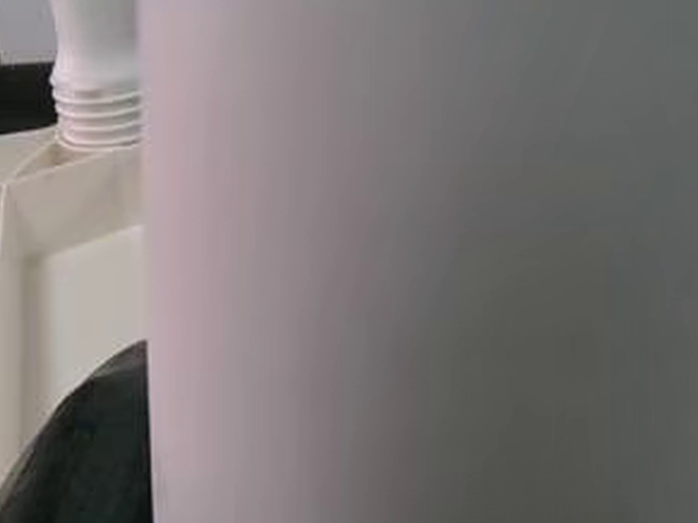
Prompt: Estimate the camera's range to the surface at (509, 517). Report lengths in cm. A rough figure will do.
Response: 5

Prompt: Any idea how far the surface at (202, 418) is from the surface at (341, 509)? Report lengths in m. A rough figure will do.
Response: 0.01

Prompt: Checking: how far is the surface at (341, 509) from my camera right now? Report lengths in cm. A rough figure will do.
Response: 5

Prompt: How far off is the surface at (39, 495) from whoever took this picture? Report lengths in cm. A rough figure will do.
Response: 6

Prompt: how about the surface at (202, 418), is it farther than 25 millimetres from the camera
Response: yes

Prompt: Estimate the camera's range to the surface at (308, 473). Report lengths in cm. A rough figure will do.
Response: 5

